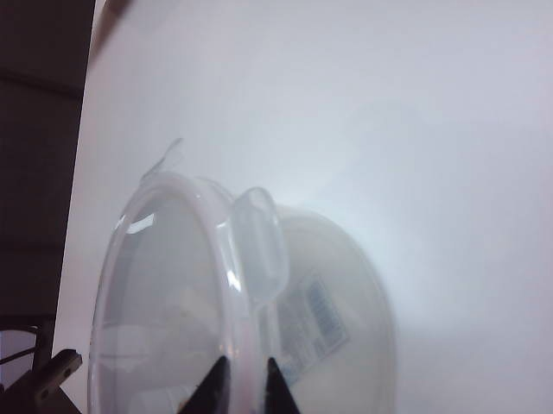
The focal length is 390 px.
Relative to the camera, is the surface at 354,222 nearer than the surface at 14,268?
Yes
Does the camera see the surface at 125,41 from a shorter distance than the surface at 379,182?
No
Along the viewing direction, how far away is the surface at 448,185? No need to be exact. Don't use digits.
Six inches
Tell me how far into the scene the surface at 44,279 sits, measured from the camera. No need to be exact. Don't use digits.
Ninety-seven inches
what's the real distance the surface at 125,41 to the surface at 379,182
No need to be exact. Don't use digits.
Twenty-one inches
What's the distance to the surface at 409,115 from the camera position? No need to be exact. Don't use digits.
Seven inches
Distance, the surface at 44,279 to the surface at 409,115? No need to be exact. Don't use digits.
One hundred ten inches
